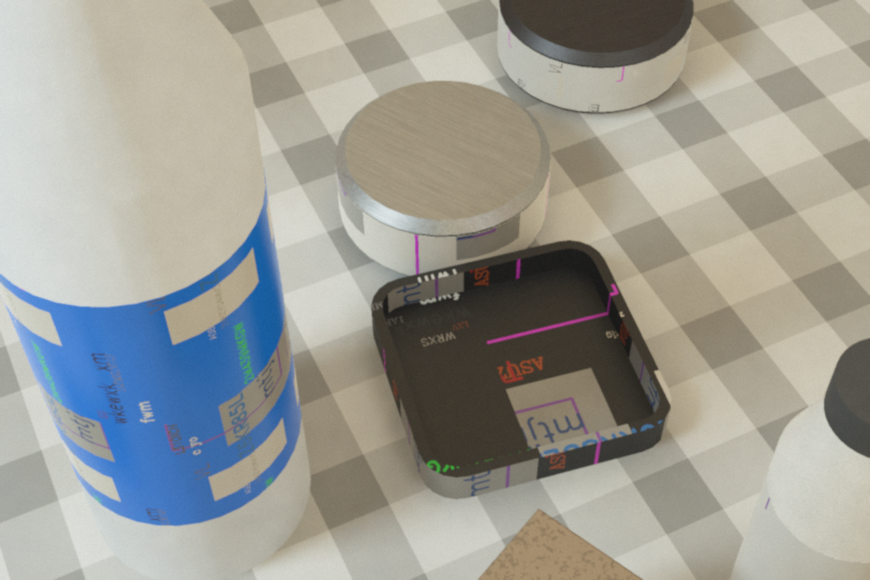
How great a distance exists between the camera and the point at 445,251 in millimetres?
509

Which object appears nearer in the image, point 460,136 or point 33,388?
point 33,388

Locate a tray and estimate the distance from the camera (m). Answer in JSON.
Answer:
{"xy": [517, 369], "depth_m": 0.497}

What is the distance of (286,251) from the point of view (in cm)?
53.9

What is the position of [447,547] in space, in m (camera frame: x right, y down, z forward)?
(0.004, 0.088, 0.455)

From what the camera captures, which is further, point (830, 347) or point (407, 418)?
point (830, 347)

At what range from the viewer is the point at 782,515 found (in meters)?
0.371

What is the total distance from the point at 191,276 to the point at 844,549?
0.616 ft

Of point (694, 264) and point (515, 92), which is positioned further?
point (515, 92)

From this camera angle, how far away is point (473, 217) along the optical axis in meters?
0.502

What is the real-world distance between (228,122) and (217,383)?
8.5 centimetres

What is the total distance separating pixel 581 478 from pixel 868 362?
0.494 ft

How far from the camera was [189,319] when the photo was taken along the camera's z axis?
34.3cm

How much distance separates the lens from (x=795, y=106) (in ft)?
1.932

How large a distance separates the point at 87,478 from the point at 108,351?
3.21 inches

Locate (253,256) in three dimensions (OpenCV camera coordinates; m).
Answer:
(-0.048, -0.009, 0.351)

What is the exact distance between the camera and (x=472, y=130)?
53.1 centimetres

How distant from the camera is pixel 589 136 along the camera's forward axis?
1.897 ft
